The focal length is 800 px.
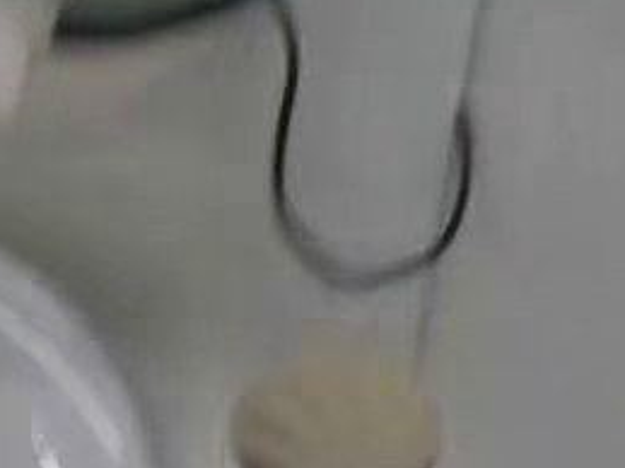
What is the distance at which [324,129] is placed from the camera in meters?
0.499

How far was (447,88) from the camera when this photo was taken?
0.540m

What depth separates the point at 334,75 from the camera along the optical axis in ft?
1.661

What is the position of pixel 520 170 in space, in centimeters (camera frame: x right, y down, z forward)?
(14.3, -4.3, 55.7)

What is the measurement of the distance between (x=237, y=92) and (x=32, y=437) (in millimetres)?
225

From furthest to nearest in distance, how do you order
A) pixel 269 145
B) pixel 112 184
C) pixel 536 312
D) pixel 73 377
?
pixel 536 312, pixel 269 145, pixel 112 184, pixel 73 377

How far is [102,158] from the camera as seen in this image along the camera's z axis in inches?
17.29

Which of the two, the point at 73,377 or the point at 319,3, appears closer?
the point at 73,377

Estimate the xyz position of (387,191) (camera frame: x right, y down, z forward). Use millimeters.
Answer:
(48, -26, 513)

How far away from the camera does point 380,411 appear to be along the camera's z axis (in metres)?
0.226

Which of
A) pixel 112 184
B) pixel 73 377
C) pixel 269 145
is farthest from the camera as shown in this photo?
pixel 269 145

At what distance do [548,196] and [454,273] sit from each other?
0.323 ft

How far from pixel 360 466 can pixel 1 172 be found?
0.924 ft

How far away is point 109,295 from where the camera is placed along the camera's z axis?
1.414 feet

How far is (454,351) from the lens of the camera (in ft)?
1.701

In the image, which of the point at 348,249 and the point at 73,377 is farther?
the point at 348,249

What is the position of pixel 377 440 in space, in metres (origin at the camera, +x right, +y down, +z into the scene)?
(0.019, 0.059, 0.222)

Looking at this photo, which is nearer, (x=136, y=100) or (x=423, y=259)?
(x=136, y=100)

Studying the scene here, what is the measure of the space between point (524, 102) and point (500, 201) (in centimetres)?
7.4

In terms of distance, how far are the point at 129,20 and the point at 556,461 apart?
420 millimetres

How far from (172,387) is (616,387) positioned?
33.0cm

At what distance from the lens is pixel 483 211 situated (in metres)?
0.540

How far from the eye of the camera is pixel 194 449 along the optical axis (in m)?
0.439
